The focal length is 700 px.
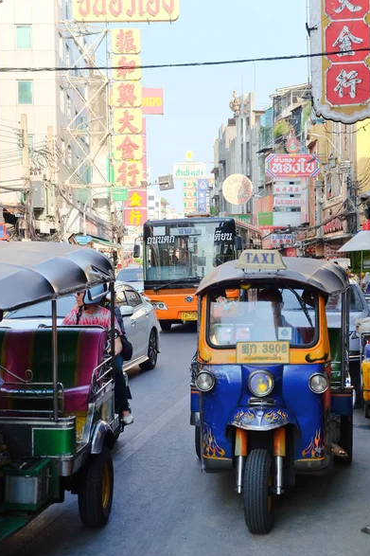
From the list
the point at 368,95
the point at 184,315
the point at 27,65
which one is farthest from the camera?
the point at 27,65

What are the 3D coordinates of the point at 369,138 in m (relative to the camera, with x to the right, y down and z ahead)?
(8.13, -6.13, 30.95)

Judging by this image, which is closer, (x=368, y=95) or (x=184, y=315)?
(x=368, y=95)

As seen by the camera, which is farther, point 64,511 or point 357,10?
point 357,10

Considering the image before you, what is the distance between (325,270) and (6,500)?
3.30m

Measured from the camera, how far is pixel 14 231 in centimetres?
2864

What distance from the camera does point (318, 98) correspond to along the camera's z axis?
15141mm

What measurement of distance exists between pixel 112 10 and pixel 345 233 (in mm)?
17075

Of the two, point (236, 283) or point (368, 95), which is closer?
point (236, 283)

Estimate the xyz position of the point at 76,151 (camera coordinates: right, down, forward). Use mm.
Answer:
(-7578, -8830, 48893)

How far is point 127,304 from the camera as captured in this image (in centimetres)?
1235

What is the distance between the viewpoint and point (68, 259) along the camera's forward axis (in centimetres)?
495

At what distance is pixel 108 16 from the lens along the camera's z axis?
37.2 metres

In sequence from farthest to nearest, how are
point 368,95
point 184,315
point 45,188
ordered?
point 45,188, point 184,315, point 368,95

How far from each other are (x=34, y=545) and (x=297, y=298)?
2.73 meters

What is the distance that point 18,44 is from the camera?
40.5 metres

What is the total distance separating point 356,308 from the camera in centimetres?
1135

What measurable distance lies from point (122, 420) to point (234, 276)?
218 centimetres

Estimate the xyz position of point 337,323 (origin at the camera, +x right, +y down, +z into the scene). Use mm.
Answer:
(1931, 576, 8912)

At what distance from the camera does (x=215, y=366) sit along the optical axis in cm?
553

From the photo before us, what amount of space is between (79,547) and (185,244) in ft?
48.4

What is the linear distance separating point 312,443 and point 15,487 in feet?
7.42

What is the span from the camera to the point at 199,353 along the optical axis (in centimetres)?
573
